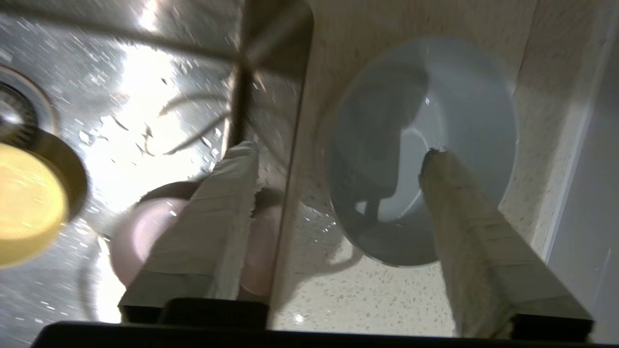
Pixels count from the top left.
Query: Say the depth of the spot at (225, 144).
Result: I'd say 392 mm.
